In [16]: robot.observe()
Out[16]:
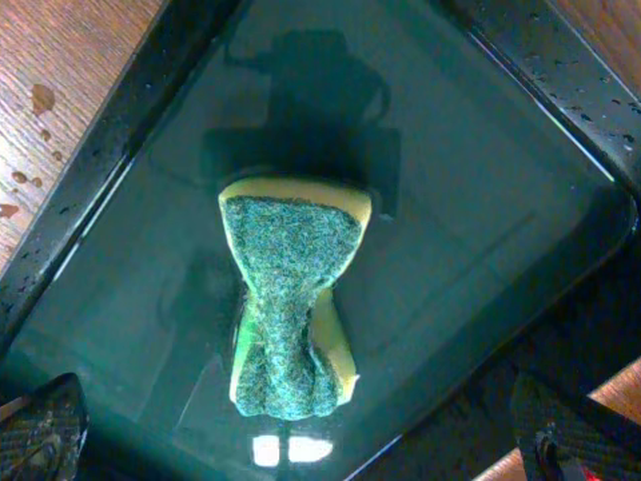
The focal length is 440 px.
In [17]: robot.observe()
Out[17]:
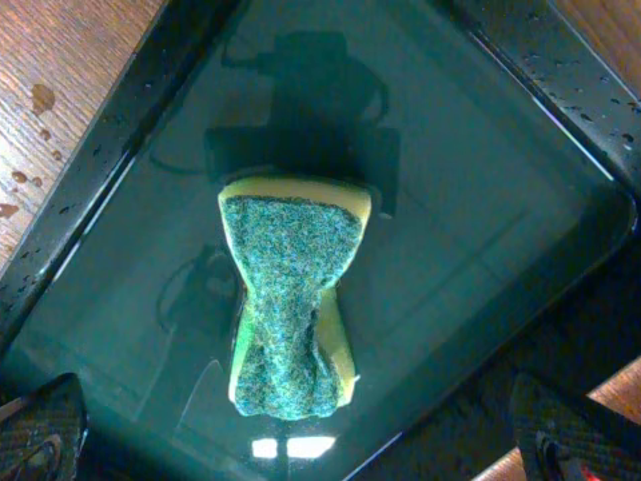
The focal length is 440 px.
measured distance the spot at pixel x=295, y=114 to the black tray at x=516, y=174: 8.9 cm
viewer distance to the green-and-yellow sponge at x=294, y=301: 15.8 cm
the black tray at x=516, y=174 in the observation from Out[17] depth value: 17.3 cm
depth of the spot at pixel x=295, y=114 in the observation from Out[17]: 16.2 cm
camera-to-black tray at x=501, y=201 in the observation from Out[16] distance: 17.6 cm
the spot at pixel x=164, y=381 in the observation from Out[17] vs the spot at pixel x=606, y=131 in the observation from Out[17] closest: the spot at pixel x=606, y=131 in the observation from Out[17]
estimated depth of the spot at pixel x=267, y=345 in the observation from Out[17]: 16.6 cm
